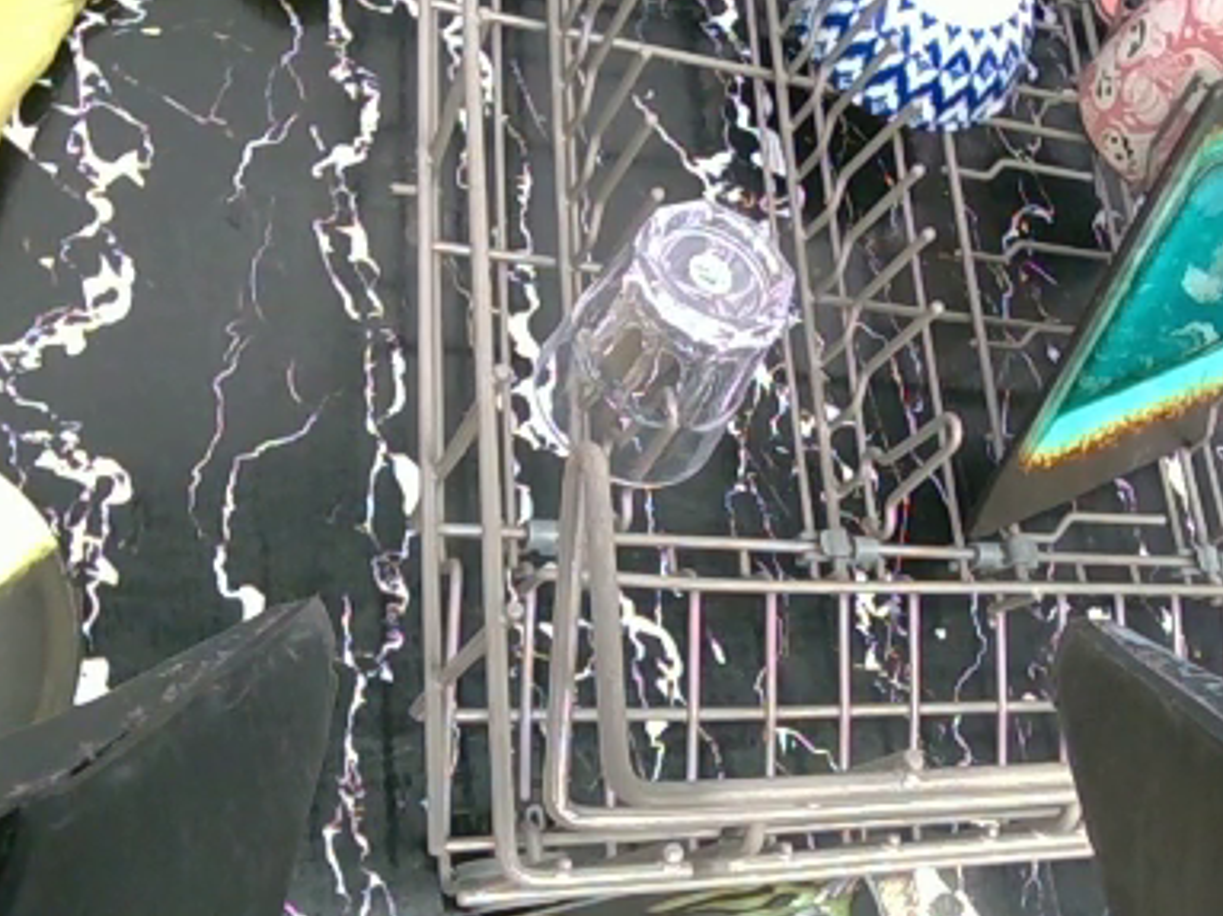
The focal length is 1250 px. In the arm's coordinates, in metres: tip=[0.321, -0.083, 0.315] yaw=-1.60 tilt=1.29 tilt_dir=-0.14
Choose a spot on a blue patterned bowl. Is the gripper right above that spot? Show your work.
Blue patterned bowl: at (949, 39)
Going straight down, the gripper lands at: (367, 876)
Gap right in the image ≈ 0.191 m
Gap up in the image ≈ 0.344 m
Image right, in the arm's axes = (cos(yaw), sin(yaw)) = (cos(-1.60), sin(-1.60)) = (-0.029, -1.000)
Image up, in the arm's axes = (-sin(yaw), cos(yaw)) = (1.000, -0.029)
Move = gap right · image right + gap up · image up = 0.191 · (-0.029, -1.000) + 0.344 · (1.000, -0.029) = (0.338, -0.201) m
Goal = tip + move = (0.321, -0.083) + (0.338, -0.201) = (0.659, -0.284) m
Length of the move = √(0.338² + (-0.201)²) = 0.393 m
Lined up (within 0.02 m)? 0.393 ≥ 0.02, so no
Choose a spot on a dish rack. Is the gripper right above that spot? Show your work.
Dish rack: at (771, 678)
Going straight down, the gripper lands at: (367, 876)
Gap right in the image ≈ 0.143 m
Gap up in the image ≈ 0.080 m
Image right, in the arm's axes = (cos(yaw), sin(yaw)) = (cos(-1.60), sin(-1.60)) = (-0.029, -1.000)
Image up, in the arm's axes = (-sin(yaw), cos(yaw)) = (1.000, -0.029)
Move = gap right · image right + gap up · image up = 0.143 · (-0.029, -1.000) + 0.080 · (1.000, -0.029) = (0.076, -0.145) m
Goal = tip + move = (0.321, -0.083) + (0.076, -0.145) = (0.397, -0.228) m
Length of the move = √(0.076² + (-0.145)²) = 0.164 m
Lined up (within 0.02 m)? 0.164 ≥ 0.02, so no
